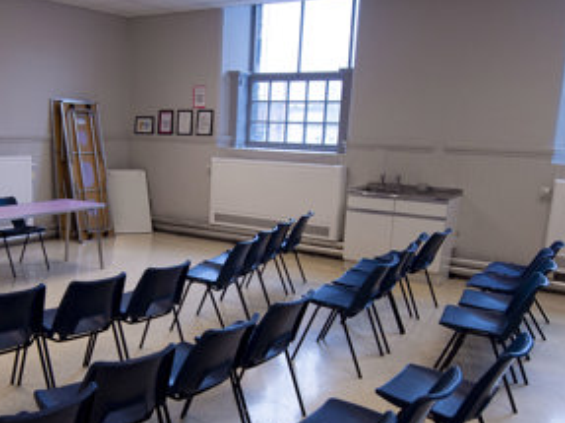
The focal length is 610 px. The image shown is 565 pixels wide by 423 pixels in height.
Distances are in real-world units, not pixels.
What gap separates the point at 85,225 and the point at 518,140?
204 inches

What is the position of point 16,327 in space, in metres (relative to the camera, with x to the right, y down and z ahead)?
(-1.37, 0.59, 2.95)

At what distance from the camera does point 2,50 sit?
6908 mm

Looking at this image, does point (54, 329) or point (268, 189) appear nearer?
point (54, 329)

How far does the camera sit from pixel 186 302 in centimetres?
518

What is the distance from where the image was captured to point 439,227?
6.48 meters

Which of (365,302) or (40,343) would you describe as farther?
(365,302)

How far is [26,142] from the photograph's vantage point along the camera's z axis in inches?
287

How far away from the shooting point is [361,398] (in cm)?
356

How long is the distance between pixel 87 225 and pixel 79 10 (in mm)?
2780

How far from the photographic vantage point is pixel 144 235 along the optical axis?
8452 mm

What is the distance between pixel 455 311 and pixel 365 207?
3.02 metres

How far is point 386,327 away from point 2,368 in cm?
288

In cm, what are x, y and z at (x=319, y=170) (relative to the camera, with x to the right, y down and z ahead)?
(40, -47, 749)

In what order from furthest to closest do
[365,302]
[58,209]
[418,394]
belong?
[58,209] > [365,302] > [418,394]

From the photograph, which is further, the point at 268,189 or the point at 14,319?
the point at 268,189

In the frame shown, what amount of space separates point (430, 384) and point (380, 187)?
441 centimetres

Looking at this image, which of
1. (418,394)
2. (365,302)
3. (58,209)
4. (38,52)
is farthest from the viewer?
(38,52)

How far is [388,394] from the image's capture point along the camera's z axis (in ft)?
8.95

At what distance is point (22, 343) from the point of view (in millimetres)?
2935

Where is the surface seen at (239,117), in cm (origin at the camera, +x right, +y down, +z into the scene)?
(-63, -125, 842)

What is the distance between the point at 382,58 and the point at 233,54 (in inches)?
82.7

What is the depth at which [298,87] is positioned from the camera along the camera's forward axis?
808 centimetres
